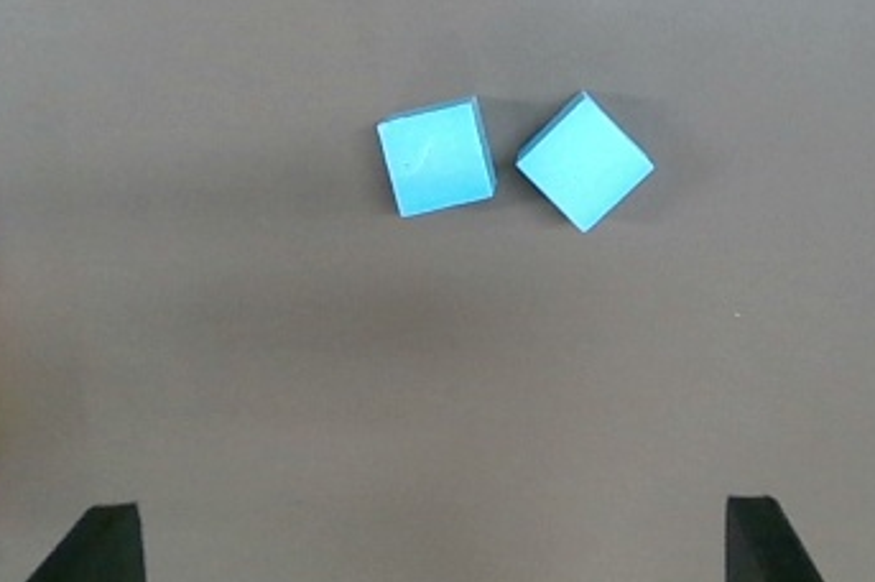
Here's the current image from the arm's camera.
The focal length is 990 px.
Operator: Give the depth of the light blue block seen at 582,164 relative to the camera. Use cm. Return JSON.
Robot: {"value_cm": 60.8}
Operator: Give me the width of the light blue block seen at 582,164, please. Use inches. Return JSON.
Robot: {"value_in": 2.6}
